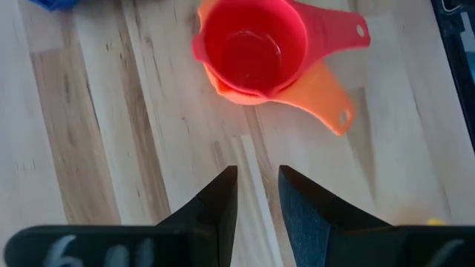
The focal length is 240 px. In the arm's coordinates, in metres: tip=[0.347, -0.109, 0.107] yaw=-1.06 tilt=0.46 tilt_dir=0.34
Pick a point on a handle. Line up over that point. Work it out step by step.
Handle: at (315, 93)
Going straight down, the gripper lands at: (240, 168)
Error right in the picture: about 0.055 m
Error up in the picture: about 0.060 m
Picture right, in the arm's axes = (cos(yaw), sin(yaw)) = (cos(-1.06), sin(-1.06)) = (0.489, -0.872)
Picture up, in the arm's axes = (-sin(yaw), cos(yaw)) = (0.872, 0.489)
Move = error right * picture right + error up * picture up = 0.055 * (0.489, -0.872) + 0.060 * (0.872, 0.489) = (0.079, -0.019) m
Goal = tip + move = (0.347, -0.109) + (0.079, -0.019) = (0.426, -0.128) m
Length of the move = sqrt(0.079^2 + (-0.019)^2) = 0.081 m
Lined up before the move (within 0.02 m)? 0.081 >= 0.02, so no
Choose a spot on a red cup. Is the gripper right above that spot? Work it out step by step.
Red cup: at (263, 39)
Going straight down, the gripper lands at: (240, 168)
Error right in the picture: about 0.020 m
Error up in the picture: about 0.117 m
Picture right, in the arm's axes = (cos(yaw), sin(yaw)) = (cos(-1.06), sin(-1.06)) = (0.489, -0.872)
Picture up, in the arm's axes = (-sin(yaw), cos(yaw)) = (0.872, 0.489)
Move = error right * picture right + error up * picture up = 0.020 * (0.489, -0.872) + 0.117 * (0.872, 0.489) = (0.112, 0.040) m
Goal = tip + move = (0.347, -0.109) + (0.112, 0.040) = (0.459, -0.069) m
Length of the move = sqrt(0.112^2 + 0.040^2) = 0.119 m
Lined up (within 0.02 m)? 0.119 >= 0.02, so no
